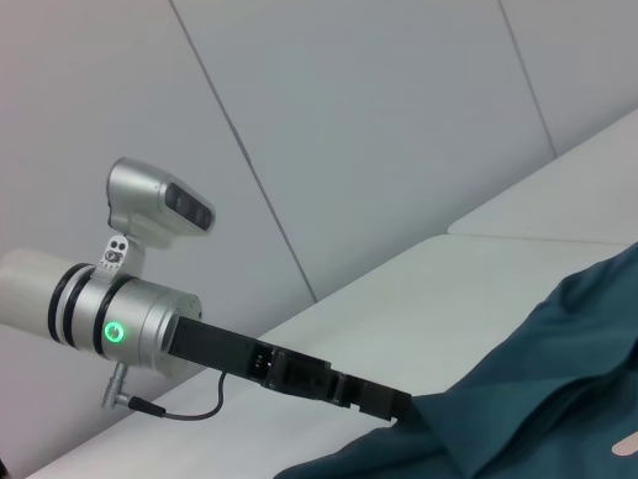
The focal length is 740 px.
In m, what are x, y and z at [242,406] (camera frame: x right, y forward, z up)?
(-0.071, 0.691, -0.156)

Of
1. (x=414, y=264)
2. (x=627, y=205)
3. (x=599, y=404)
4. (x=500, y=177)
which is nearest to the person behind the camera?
(x=599, y=404)

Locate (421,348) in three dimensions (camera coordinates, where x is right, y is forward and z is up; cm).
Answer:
(8.7, 63.2, -9.3)

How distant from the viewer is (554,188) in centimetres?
87.9

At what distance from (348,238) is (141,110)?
0.296 m

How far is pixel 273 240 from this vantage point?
911mm

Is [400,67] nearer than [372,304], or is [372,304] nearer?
[372,304]

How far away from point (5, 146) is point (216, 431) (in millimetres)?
372

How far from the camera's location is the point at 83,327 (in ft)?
1.448

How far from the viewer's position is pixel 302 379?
45.4 centimetres

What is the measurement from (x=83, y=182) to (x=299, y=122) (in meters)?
0.259

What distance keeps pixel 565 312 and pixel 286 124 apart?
462 mm

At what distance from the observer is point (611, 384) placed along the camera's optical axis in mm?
443

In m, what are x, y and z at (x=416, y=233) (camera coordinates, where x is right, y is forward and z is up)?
(0.127, 0.974, 0.007)

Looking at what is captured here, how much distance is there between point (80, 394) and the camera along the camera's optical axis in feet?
2.744

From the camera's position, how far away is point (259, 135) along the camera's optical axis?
88.6 cm

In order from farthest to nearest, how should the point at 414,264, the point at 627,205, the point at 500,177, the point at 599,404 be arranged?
the point at 500,177
the point at 414,264
the point at 627,205
the point at 599,404

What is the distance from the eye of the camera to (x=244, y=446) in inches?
24.05

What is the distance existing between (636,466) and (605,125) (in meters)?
0.760

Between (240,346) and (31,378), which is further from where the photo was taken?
(31,378)

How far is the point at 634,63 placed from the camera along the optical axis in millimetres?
1052

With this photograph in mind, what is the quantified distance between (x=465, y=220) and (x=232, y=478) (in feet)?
1.578
